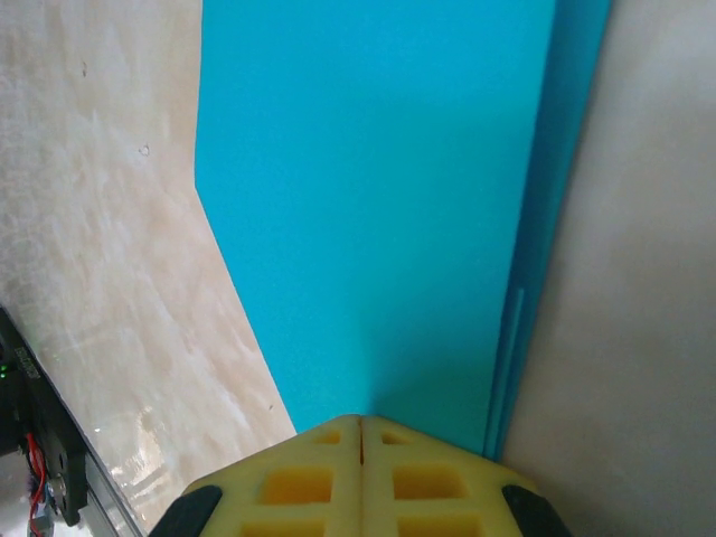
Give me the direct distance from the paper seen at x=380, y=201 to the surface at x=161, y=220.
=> 9.5 centimeters or so.
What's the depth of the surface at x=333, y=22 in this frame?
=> 7.8 centimeters.
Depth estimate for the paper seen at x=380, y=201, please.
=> I'd estimate 7.9 centimeters.
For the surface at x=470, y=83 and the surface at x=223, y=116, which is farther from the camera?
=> The surface at x=223, y=116 is farther.
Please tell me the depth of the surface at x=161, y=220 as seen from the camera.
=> 14.5 centimeters, roughly.
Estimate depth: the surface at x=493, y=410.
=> The depth is 7.2 centimeters.
